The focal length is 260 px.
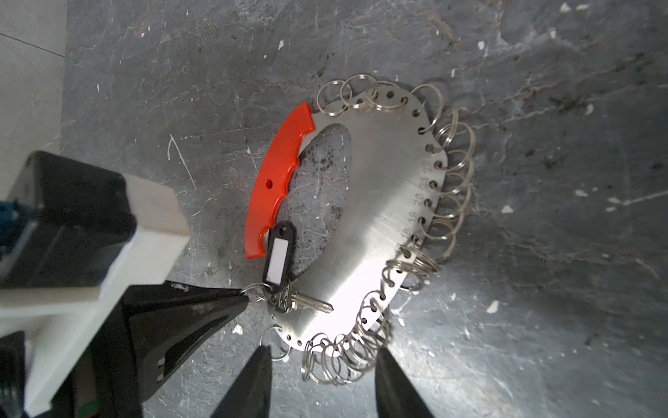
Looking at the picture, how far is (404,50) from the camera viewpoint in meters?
0.15

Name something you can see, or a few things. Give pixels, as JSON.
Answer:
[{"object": "key ring", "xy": [373, 219]}]

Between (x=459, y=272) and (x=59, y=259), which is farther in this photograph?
(x=459, y=272)

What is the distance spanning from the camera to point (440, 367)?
5.65 inches

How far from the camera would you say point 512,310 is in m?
0.13

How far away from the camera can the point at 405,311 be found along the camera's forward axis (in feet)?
0.50

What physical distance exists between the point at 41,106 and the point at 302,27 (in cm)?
57.1

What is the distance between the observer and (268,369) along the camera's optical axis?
90mm

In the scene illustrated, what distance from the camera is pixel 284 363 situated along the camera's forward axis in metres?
0.20

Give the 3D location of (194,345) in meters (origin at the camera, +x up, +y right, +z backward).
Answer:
(-0.083, -0.092, -0.167)

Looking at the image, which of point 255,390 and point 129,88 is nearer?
point 255,390

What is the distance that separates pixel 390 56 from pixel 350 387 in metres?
0.19

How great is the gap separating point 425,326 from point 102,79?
0.47 meters

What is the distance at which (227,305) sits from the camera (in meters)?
0.18

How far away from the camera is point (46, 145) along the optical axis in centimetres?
45.5

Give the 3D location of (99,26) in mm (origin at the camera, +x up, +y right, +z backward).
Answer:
(234, -323, -348)

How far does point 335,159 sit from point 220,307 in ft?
0.40

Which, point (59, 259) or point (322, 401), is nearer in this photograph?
point (59, 259)
